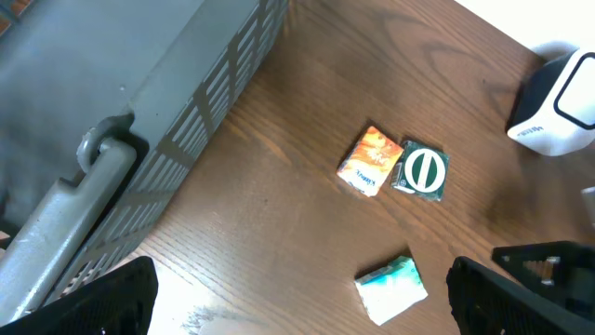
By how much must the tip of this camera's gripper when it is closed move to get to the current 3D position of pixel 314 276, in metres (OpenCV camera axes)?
(0.019, 0.100, 0.278)

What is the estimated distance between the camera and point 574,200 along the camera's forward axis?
450 mm

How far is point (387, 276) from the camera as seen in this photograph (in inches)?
13.96

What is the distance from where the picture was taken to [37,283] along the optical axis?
139 millimetres

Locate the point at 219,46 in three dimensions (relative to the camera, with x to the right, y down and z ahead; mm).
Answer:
(-49, -74, 182)

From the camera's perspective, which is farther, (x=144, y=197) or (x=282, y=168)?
(x=282, y=168)

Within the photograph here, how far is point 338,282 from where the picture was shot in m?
0.377

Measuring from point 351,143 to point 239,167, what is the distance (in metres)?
0.150

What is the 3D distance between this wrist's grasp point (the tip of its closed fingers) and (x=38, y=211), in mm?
133

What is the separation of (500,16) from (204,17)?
1.549ft

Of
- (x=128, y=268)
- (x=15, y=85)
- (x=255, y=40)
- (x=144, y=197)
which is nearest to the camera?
(x=128, y=268)

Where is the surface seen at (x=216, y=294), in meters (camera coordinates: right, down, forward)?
(-0.098, 0.147, 0.352)

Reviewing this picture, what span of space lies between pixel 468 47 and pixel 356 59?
0.182 metres

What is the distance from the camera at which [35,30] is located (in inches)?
13.84

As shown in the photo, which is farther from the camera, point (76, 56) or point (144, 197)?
point (76, 56)

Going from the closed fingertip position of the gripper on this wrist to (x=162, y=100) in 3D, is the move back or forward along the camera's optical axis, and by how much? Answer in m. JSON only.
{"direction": "forward", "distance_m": 0.077}

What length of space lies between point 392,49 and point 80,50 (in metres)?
0.404

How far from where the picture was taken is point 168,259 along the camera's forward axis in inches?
13.69

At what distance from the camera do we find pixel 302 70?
405mm

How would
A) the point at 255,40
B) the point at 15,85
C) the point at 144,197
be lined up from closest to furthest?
1. the point at 144,197
2. the point at 255,40
3. the point at 15,85

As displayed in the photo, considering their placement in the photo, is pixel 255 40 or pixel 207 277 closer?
pixel 255 40

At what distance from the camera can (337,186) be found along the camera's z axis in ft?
1.287

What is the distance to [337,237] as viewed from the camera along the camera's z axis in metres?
0.384

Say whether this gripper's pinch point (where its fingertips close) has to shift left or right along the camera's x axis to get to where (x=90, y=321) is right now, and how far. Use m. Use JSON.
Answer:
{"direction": "left", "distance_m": 0.049}

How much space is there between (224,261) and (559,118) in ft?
1.518

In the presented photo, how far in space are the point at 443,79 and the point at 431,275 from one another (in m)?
0.278

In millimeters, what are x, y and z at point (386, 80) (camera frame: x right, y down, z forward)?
(121, -123, 424)
